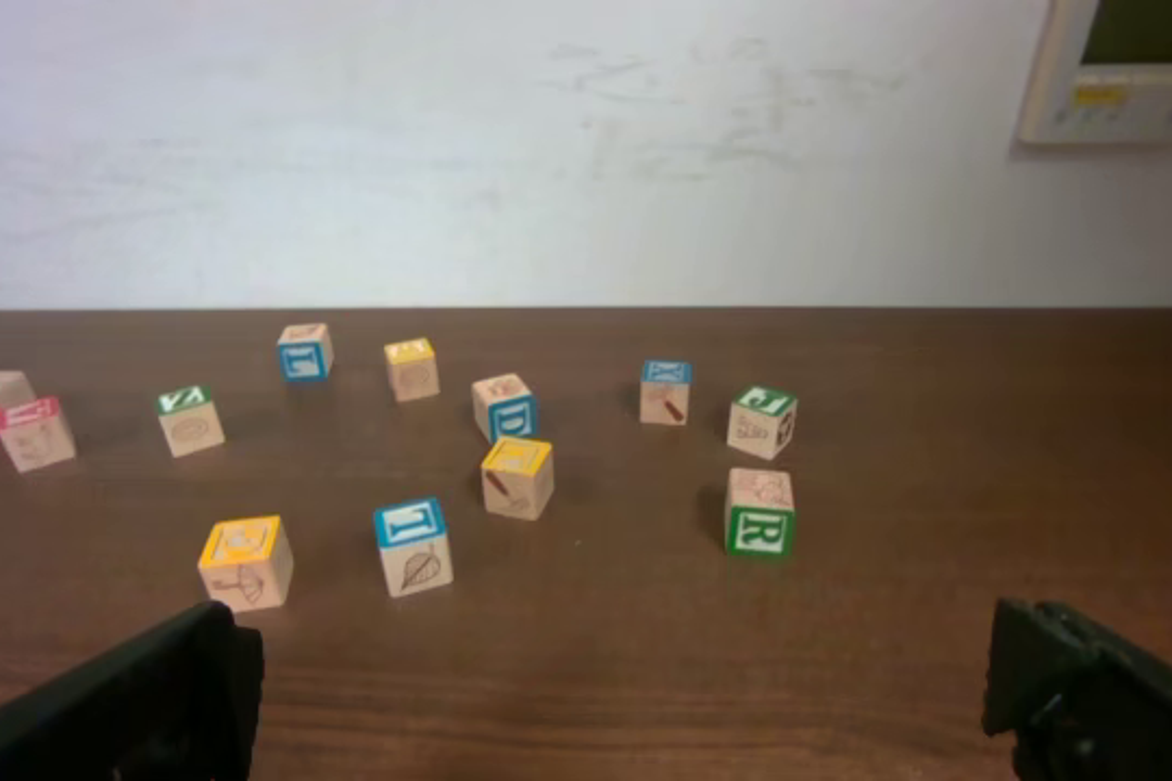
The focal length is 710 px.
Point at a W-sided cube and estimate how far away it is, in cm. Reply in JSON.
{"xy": [411, 532], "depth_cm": 31.9}
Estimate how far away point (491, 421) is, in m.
0.428
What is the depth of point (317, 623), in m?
0.313
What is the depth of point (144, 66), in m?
0.533
